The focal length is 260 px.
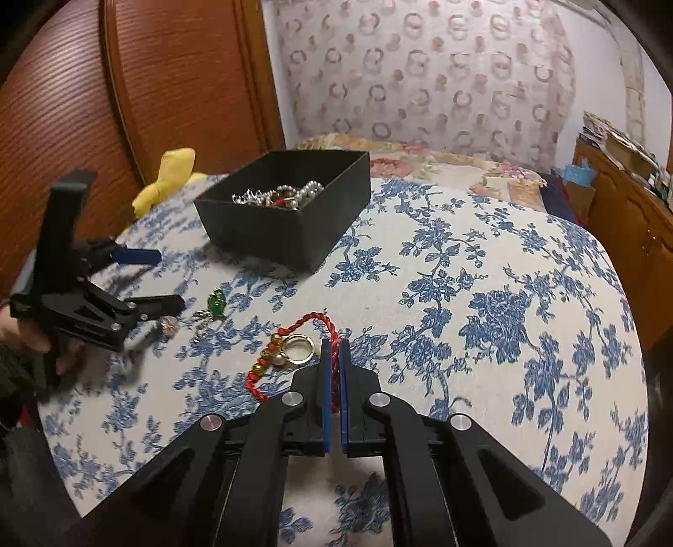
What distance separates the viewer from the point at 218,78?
795mm

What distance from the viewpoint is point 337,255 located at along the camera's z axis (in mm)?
213

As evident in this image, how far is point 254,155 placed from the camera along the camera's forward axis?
118.9cm

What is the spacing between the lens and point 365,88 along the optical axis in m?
1.58

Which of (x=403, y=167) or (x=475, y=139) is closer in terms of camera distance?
(x=403, y=167)

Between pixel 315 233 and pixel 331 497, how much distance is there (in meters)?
0.17

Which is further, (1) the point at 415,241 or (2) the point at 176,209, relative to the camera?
(2) the point at 176,209

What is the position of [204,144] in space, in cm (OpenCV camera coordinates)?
(-55.8, -59.7, 88.9)

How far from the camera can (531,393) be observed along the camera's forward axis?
10.9 cm

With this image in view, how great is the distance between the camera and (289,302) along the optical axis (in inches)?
7.22

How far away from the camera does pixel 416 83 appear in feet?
4.59

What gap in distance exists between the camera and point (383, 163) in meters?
1.07

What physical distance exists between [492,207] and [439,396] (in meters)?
0.22

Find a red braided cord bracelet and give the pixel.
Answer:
(334, 333)

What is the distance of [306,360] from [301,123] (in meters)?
2.38

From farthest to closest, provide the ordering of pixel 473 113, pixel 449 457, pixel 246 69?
1. pixel 473 113
2. pixel 246 69
3. pixel 449 457

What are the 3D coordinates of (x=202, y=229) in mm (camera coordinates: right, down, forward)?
(-161, -66, 281)

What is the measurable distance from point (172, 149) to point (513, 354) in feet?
3.67
